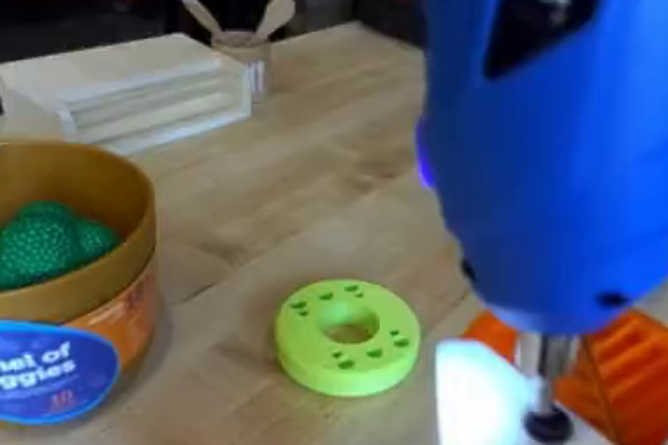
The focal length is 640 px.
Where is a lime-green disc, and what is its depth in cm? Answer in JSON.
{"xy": [347, 326], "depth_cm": 40.8}
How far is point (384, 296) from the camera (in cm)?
41.4
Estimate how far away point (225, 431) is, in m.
0.34
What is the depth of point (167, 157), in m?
0.56
